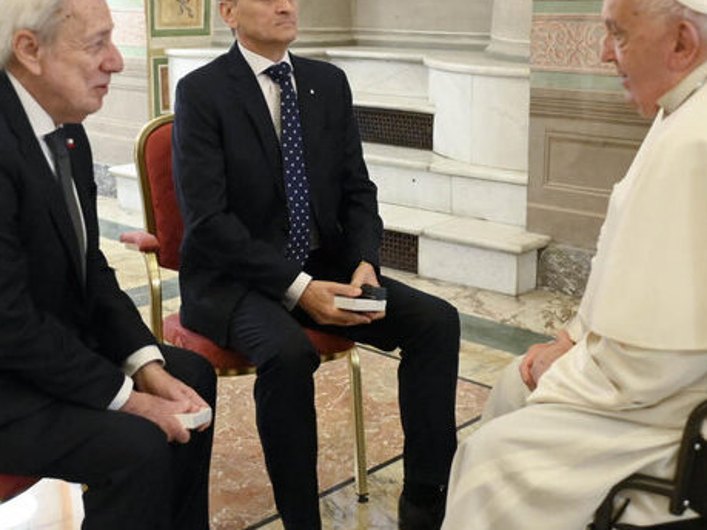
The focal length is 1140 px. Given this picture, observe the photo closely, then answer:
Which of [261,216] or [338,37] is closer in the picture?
[261,216]

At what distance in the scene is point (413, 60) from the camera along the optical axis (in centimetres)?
557

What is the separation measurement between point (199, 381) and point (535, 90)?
2732mm

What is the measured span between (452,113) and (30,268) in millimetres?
3391

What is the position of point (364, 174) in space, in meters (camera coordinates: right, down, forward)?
(0.03, -0.22, 2.80)

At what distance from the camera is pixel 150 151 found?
277cm

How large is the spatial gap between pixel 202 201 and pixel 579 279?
2.42m

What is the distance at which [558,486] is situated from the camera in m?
1.65

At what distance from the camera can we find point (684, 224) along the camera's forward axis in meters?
1.61

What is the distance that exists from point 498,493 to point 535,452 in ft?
0.27

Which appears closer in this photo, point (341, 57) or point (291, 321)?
point (291, 321)

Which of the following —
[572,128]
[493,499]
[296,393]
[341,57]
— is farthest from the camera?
[341,57]

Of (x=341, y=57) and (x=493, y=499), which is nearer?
(x=493, y=499)

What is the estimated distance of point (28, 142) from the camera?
6.40 ft

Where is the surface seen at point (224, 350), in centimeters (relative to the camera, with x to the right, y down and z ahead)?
(-29, 19, 253)

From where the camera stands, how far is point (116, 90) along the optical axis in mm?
6707

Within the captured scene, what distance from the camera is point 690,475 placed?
5.23 ft

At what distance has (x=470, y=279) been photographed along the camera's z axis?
4.73 metres

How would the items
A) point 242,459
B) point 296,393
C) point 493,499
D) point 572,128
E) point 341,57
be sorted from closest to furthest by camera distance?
1. point 493,499
2. point 296,393
3. point 242,459
4. point 572,128
5. point 341,57

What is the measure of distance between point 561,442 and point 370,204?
4.00 ft

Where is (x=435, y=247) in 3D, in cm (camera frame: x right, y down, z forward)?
(35, -7, 480)

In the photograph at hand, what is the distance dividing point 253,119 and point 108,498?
1008 millimetres

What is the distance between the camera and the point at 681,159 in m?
1.61
